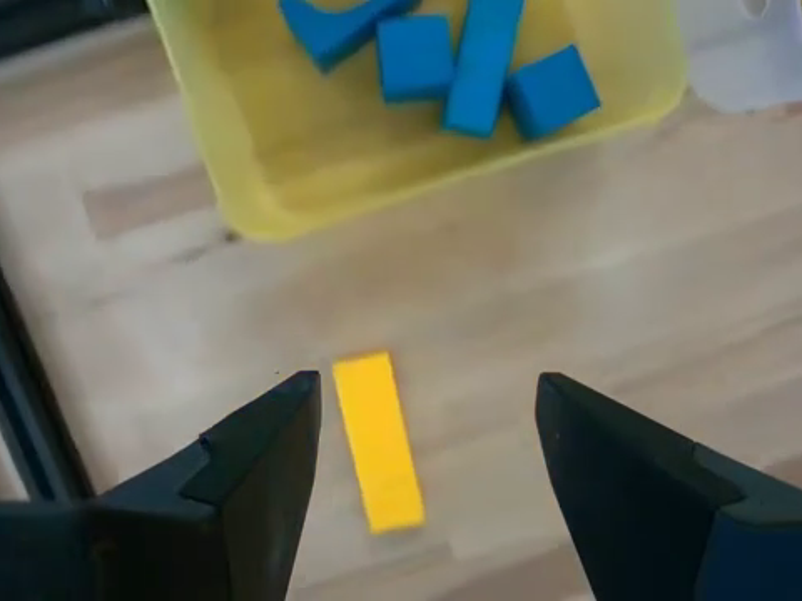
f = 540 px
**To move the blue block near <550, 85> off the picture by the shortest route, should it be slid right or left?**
right

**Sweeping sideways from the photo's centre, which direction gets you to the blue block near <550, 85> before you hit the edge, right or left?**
right

